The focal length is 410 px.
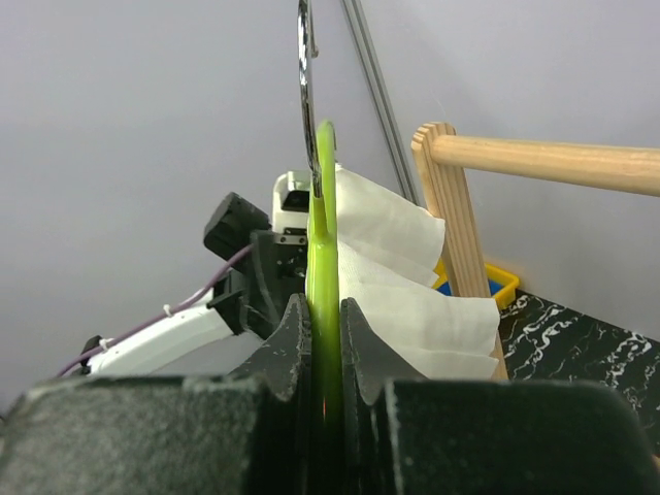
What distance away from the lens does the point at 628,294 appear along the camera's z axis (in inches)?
29.13

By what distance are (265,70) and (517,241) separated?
0.658 metres

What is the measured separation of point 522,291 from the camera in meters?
0.980

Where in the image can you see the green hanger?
(326, 268)

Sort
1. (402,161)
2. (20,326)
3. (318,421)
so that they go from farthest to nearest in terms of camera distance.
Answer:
1. (402,161)
2. (20,326)
3. (318,421)

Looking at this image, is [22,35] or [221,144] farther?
[221,144]

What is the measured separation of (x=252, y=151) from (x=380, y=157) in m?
0.343

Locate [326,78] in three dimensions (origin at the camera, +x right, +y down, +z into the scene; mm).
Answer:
(-17, -391, 910)

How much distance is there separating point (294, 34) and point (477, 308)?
79.6 cm

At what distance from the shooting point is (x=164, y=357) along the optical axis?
0.503 meters

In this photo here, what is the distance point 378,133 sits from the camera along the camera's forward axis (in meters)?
1.019

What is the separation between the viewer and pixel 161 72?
74.3 centimetres

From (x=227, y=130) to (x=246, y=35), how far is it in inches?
7.46

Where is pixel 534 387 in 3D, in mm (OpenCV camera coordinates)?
(17, 11, 34)

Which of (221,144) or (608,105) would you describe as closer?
(608,105)

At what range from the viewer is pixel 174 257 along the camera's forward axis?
2.768 ft

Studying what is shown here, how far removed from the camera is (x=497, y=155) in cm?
32.4

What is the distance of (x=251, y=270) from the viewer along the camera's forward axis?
399mm
